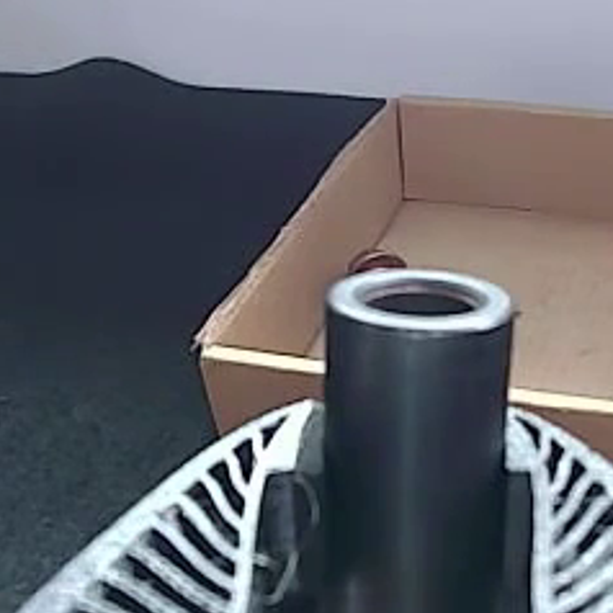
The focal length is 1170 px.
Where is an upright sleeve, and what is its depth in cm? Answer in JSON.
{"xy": [418, 498], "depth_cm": 11.5}
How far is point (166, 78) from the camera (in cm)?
57.5
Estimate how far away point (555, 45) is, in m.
0.50
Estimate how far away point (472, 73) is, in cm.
51.9
